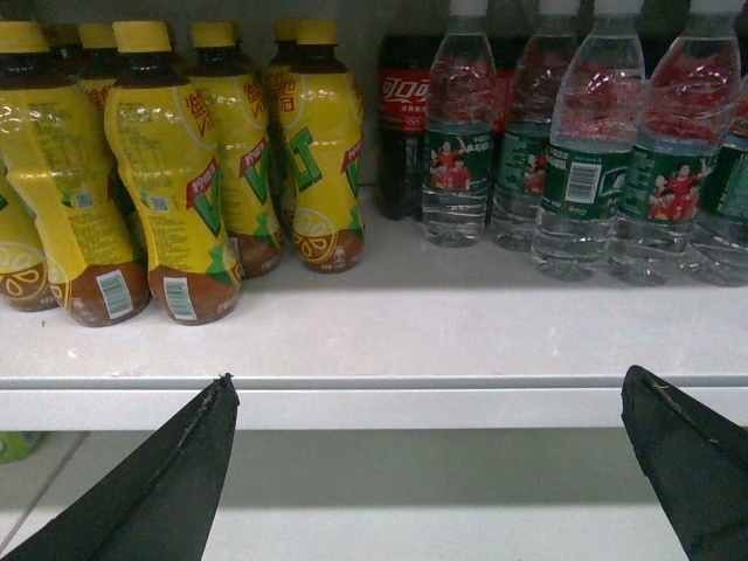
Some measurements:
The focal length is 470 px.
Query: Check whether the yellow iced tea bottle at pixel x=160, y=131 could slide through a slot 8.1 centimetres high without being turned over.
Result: no
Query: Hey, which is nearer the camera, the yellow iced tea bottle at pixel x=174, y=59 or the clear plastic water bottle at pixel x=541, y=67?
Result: yellow iced tea bottle
